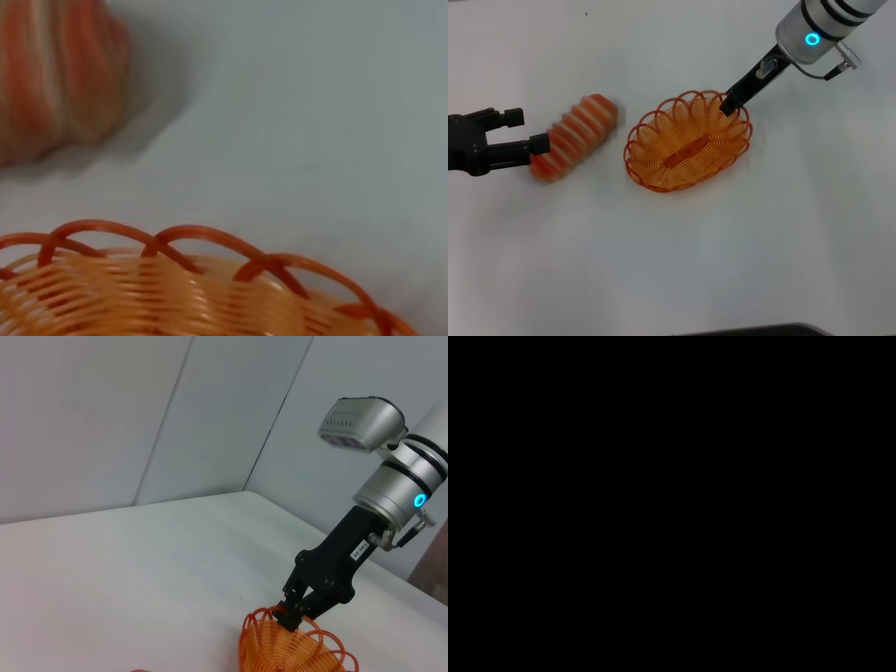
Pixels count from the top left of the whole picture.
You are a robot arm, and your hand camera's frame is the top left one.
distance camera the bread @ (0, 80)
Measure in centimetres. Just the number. 25.2
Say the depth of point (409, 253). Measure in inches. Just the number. 9.5
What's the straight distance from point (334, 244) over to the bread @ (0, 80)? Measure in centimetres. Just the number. 12.4
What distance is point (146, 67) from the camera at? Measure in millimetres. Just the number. 291
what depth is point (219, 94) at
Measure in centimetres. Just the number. 27.9
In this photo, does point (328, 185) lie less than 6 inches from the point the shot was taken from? No
